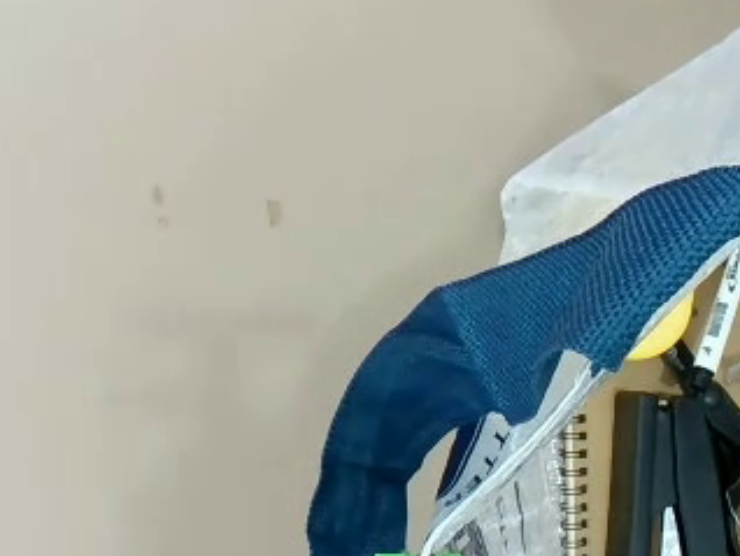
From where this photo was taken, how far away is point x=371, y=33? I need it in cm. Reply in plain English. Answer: The camera is 41.4 centimetres from point x=371, y=33.
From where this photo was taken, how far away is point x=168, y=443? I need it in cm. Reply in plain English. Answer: The camera is 39.4 centimetres from point x=168, y=443.
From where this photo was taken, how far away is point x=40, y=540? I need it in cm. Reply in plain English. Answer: The camera is 39.1 centimetres from point x=40, y=540.
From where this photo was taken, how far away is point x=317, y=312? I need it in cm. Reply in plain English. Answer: The camera is 39.8 centimetres from point x=317, y=312.
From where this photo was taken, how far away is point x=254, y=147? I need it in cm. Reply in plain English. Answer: The camera is 40.9 centimetres from point x=254, y=147.
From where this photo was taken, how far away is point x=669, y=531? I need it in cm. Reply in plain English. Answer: The camera is 33.9 centimetres from point x=669, y=531.
